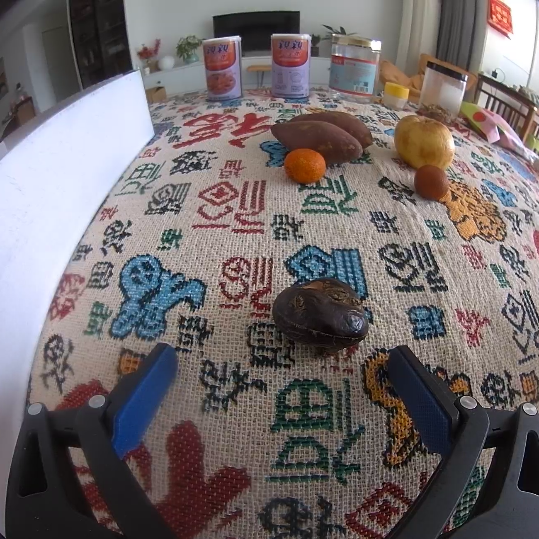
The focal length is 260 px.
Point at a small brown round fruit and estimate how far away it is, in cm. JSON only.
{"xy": [430, 182], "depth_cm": 17.3}
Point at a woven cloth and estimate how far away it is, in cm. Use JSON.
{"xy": [242, 414], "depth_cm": 9.5}
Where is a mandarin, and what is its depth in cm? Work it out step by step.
Location: (305, 165)
Edge pixels: (283, 166), (326, 166)
Apparent size = 326 - 283 = 43 px
Physical size ≈ 3.2 cm
Distance from the camera = focal length * physical size / apparent size = 260 * 3.2 / 43 = 19.3 cm
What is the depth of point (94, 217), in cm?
17.6
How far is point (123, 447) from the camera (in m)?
0.052
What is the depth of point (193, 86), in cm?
202.9
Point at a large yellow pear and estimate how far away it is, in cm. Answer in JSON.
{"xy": [424, 142], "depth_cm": 18.3}
